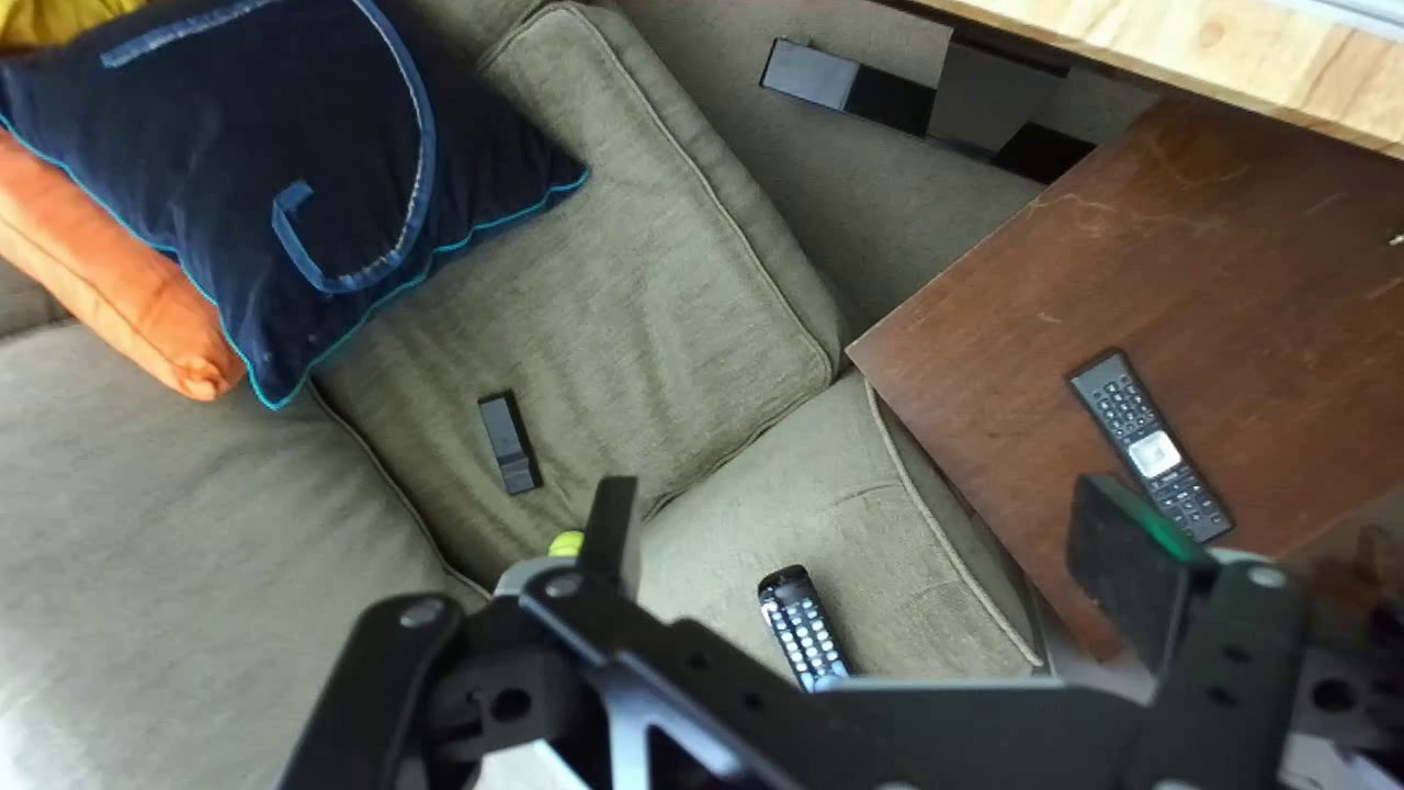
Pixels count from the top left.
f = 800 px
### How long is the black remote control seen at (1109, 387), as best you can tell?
~19.4 cm

